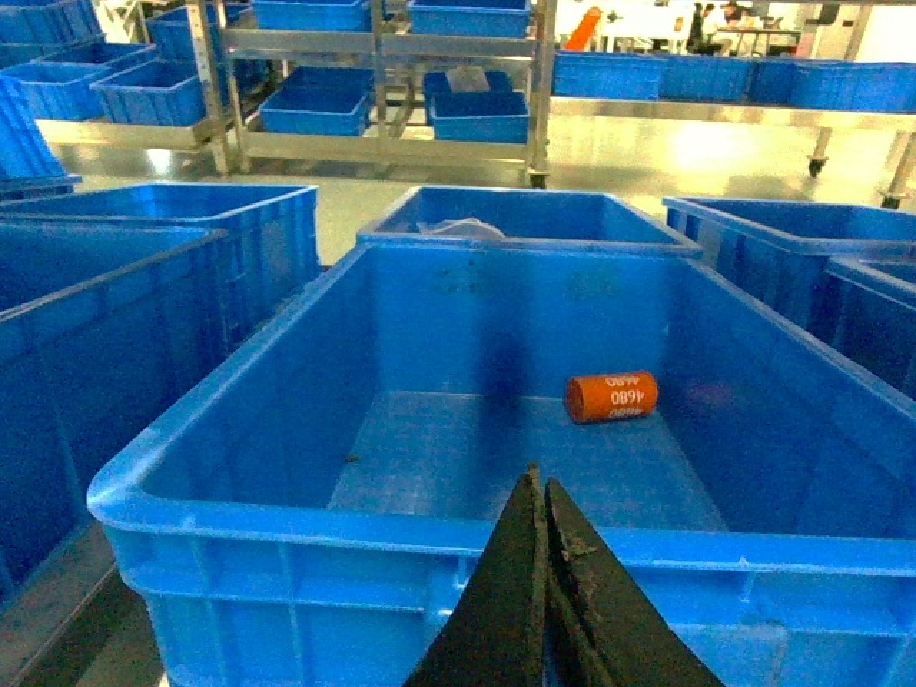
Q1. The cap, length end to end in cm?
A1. 8.9

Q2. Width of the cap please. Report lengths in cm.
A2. 4.4

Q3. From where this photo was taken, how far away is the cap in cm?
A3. 54.4

